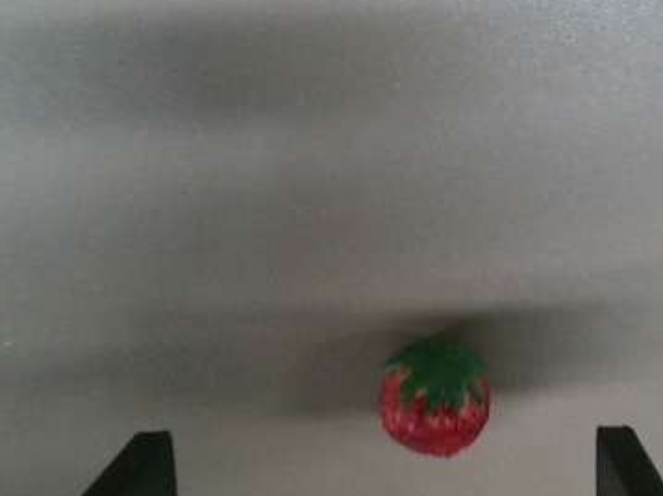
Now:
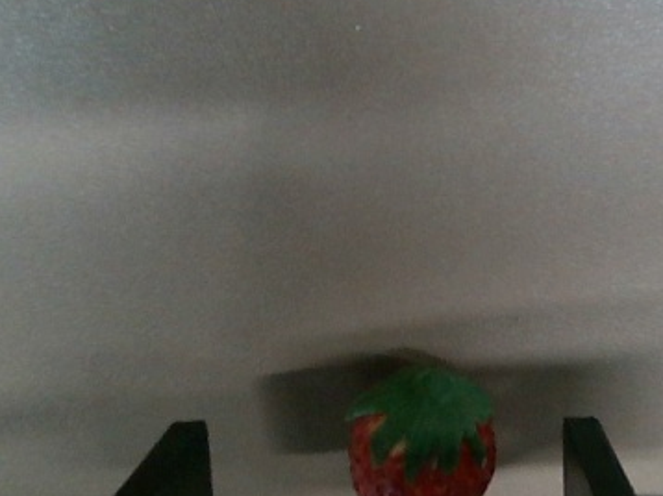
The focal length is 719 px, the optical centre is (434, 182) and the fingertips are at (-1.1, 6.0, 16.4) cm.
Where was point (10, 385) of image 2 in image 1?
[68, 349]
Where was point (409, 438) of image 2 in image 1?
[428, 385]
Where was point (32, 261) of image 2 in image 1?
[79, 252]
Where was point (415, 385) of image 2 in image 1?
[433, 350]
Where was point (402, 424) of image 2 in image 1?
[422, 376]
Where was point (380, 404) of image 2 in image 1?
[406, 361]
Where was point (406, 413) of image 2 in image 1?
[425, 368]
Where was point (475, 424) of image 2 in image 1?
[477, 378]
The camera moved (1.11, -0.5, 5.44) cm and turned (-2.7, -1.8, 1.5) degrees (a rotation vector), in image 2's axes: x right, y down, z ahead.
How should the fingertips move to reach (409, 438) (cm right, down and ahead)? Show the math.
Same point in image 1: (428, 385)
Lens distortion: small
Without the rotation = (428, 385) rotated by (2.7, 1.8, -1.5) degrees = (455, 349)
Parallax in y = 349 - 438 = -89 px
Pixels from centre = 349 - 182 = 167 px
Depth = (focal length * move down - pixels from centre * move ahead) / parallax = (719 * (-0.5) - 167 * 5.44) / (-89) = (-359.5 - 908.48) / (-89) = -1267.98 / (-89) = 14.2 cm
Right of the camera = (x - centre x) * depth / focal length = (409 - 434) * 14.2 / 719 = -0.5 cm
Down from the camera = (y - centre y) * depth / focal length = (438 - 182) * 14.2 / 719 = 5.1 cm
From the fingertips = (right, down, depth) - fingertips = (-0.5, 5.1, 14.2) - (-1.1, 6.0, 16.4) = (0.6, -0.9, -2.2) cm
Is that point where the fingertips would close? maybe
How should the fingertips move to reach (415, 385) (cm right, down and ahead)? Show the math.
Same point in image 1: (433, 350)
Lens distortion: small
Without the rotation = (433, 350) rotated by (2.7, 1.8, -1.5) degrees = (459, 314)
Parallax in y = 314 - 385 = -71 px
Pixels from centre = 314 - 182 = 132 px
Depth = (focal length * move down - pixels from centre * move ahead) / parallax = (719 * (-0.5) - 132 * 5.44) / (-71) = (-359.5 - 718.08) / (-71) = -1077.58 / (-71) = 15.2 cm
Right of the camera = (x - centre x) * depth / focal length = (415 - 434) * 15.2 / 719 = -0.4 cm
Down from the camera = (y - centre y) * depth / focal length = (385 - 182) * 15.2 / 719 = 4.3 cm
From the fingertips = (right, down, depth) - fingertips = (-0.4, 4.3, 15.2) - (-1.1, 6.0, 16.4) = (0.7, -1.7, -1.2) cm
Is that point where the fingertips would close? maybe
